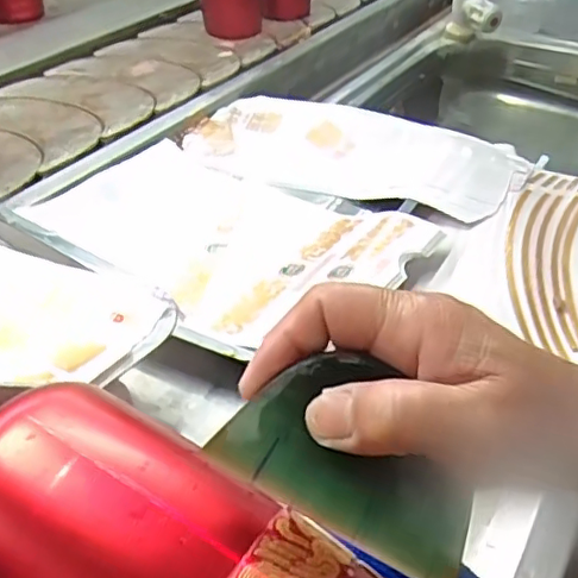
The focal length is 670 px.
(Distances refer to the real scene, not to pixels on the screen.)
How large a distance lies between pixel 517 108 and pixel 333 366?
2.633 feet

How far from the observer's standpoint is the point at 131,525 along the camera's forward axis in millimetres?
241

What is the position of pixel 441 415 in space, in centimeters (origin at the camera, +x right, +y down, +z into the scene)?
(4.6, 3.8, 19.5)

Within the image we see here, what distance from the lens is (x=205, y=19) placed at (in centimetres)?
95.0

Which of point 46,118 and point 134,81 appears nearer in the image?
point 46,118

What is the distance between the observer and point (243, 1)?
0.93 metres

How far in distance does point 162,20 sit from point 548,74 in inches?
22.68

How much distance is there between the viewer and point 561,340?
448 millimetres

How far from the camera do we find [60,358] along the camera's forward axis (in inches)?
15.63

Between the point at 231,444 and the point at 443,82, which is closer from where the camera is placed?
the point at 231,444

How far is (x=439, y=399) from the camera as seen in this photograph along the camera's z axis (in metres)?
0.20

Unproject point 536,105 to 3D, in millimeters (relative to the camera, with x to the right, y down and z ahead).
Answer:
(346, -256, 904)

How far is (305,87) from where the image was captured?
927 millimetres

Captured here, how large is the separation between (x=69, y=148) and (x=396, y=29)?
1.952 feet

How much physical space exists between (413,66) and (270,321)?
24.14 inches

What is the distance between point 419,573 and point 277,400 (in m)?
0.07

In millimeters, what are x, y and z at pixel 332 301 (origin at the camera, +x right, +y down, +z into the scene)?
(15, 4, 222)

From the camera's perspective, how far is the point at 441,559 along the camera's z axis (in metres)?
0.21

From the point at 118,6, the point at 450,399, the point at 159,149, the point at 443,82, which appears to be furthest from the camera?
the point at 118,6

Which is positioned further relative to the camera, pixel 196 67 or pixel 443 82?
pixel 443 82

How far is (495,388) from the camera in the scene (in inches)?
7.82

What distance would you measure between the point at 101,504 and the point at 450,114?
88.7cm

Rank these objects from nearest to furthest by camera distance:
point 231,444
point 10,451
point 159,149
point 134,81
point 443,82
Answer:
point 231,444
point 10,451
point 159,149
point 134,81
point 443,82
